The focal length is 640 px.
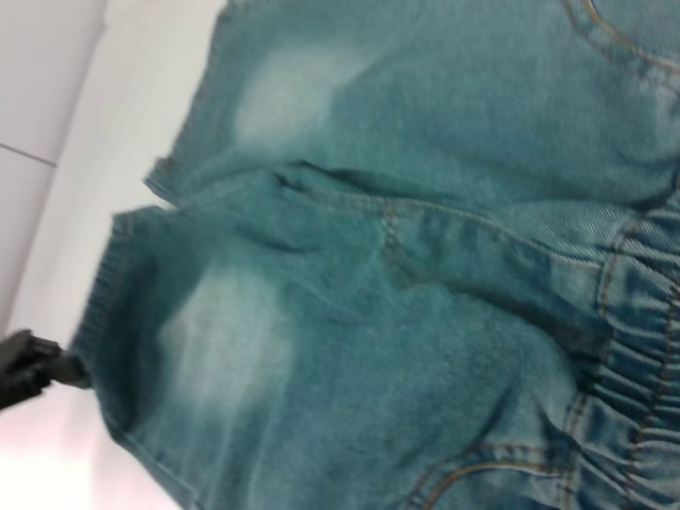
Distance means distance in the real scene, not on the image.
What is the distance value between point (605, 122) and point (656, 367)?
0.10m

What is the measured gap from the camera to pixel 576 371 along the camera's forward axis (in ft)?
0.81

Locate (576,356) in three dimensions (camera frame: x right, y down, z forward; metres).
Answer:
(0.089, 0.039, 0.250)

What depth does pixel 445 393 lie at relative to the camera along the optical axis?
0.29 meters

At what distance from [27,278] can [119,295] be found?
1.319 ft

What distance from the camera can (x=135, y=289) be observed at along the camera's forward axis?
21.19 inches

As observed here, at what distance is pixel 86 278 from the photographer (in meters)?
0.69

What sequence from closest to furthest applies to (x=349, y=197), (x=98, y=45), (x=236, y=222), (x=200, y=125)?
1. (x=349, y=197)
2. (x=236, y=222)
3. (x=200, y=125)
4. (x=98, y=45)

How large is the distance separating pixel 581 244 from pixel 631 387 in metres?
0.06

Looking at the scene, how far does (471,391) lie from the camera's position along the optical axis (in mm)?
277

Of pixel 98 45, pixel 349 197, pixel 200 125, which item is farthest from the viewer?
pixel 98 45

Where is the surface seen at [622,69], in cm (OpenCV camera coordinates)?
(11.0, -7.5, 26.0)

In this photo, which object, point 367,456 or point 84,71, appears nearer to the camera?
point 367,456

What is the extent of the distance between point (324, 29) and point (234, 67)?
0.13m

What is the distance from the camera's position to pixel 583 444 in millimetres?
237

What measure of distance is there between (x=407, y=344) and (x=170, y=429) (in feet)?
0.77

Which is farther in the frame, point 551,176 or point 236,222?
point 236,222

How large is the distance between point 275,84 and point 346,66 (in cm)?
9.3

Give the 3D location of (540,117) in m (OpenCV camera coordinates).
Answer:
(0.085, -0.061, 0.284)

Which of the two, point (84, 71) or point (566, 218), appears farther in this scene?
point (84, 71)

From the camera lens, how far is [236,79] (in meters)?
0.54

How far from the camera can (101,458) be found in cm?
55.1

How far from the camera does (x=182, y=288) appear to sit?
0.51 m
